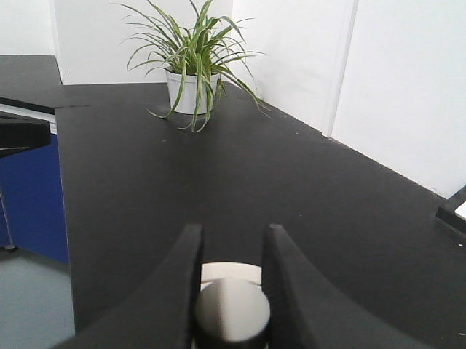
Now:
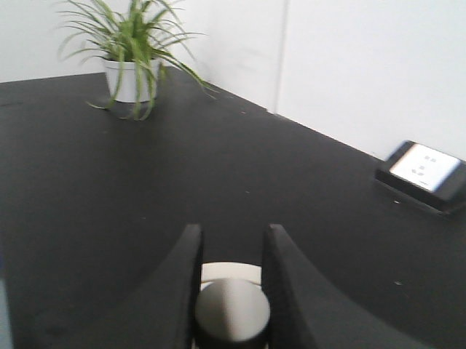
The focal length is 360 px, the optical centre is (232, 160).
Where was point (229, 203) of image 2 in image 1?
[280, 225]
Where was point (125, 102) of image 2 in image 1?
[184, 113]
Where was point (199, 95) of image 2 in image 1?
[253, 112]
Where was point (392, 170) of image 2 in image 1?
[456, 210]
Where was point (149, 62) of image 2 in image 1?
[210, 77]
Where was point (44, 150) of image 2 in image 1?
[107, 153]
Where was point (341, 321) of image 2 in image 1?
on the gripper
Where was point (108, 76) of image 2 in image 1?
[170, 87]
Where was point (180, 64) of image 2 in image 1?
[237, 80]
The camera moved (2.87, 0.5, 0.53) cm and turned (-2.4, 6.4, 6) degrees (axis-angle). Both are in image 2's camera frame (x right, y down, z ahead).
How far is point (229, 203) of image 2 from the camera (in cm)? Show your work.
Match in image 1: (280, 225)
Lens distortion: small
With the camera's turn undone = (280, 225) rotated by (2.4, -6.4, -6) degrees = (245, 206)
Parallax in x = 245 - 229 = 16 px
Pixels from centre = 245 - 232 = 13 px
Depth = (focal length × move right - pixels from centre × move ahead) / parallax = (360 × 2.87 - 13 × 0.53) / 16 = (1033.2 - 6.89) / 16 = 1026.31 / 16 = 64.1 cm
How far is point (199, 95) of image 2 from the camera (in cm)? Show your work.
Match in image 1: (253, 112)
Lens distortion: small
With the camera's turn undone = (253, 112) rotated by (2.4, -6.4, -6) degrees = (207, 97)
Parallax in x = 207 - 199 = 8 px, too small to triangulate
Estimated depth ≈ 123.1 cm
